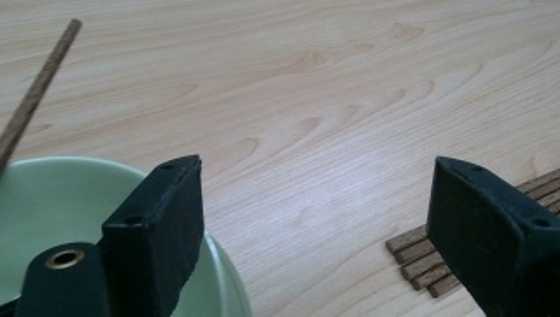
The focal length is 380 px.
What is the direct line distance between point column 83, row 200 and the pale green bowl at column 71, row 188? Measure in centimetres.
0.7
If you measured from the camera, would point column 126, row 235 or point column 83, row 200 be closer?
point column 126, row 235
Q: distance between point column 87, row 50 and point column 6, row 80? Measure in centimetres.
5.6
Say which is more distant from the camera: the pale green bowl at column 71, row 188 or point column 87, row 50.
point column 87, row 50
